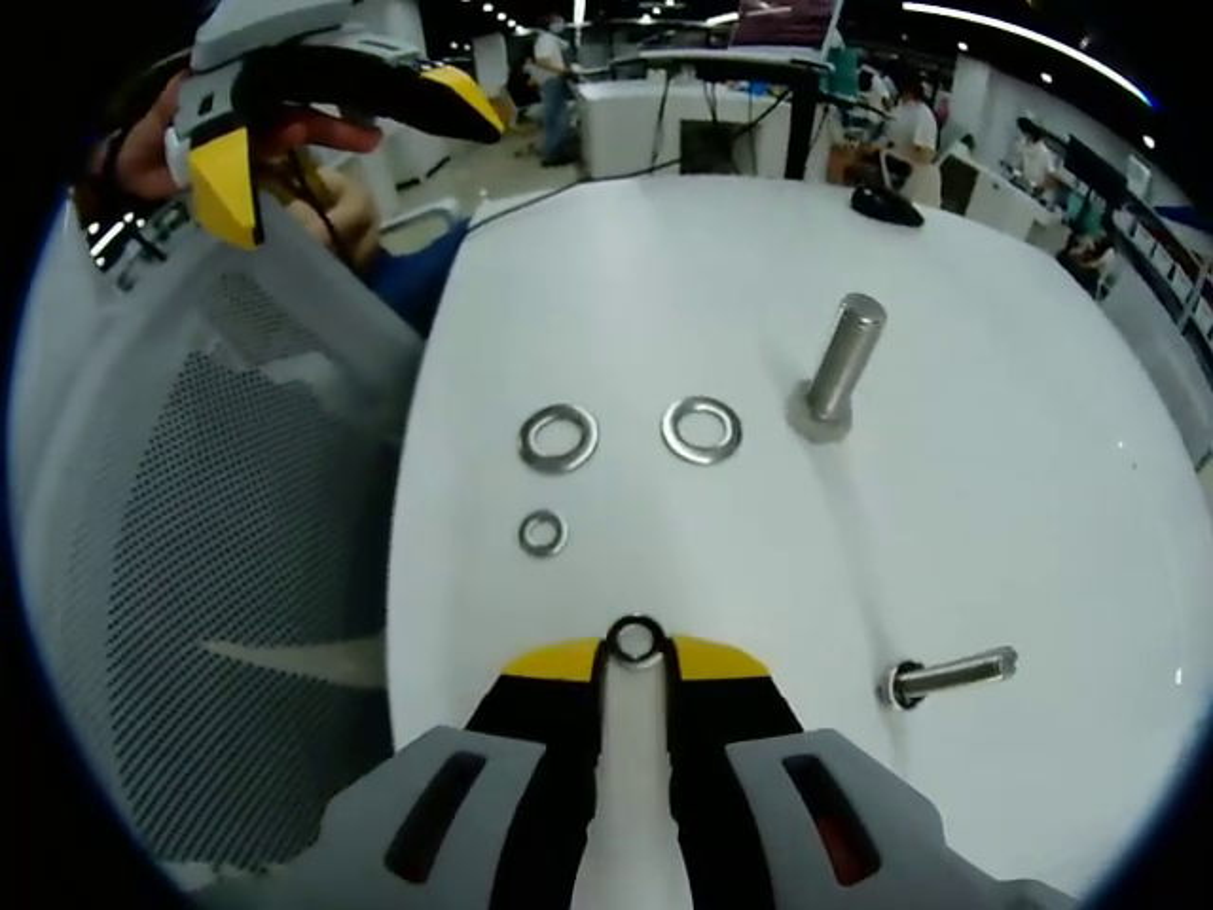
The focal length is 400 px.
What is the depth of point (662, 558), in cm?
14.4
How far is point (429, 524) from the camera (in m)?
0.158
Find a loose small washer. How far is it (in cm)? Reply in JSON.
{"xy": [544, 533], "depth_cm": 15.3}
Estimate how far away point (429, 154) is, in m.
3.169
